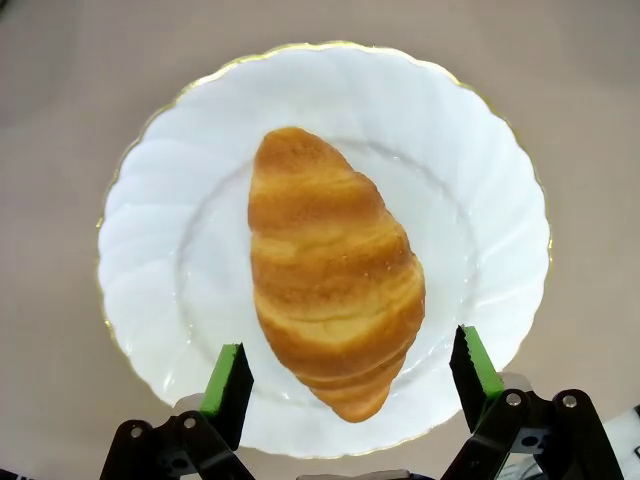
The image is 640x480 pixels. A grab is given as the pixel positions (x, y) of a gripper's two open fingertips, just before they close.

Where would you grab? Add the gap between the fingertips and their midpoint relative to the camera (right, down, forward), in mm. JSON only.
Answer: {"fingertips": [[251, 330], [442, 249]], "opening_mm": 90, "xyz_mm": [10, 20, 151]}

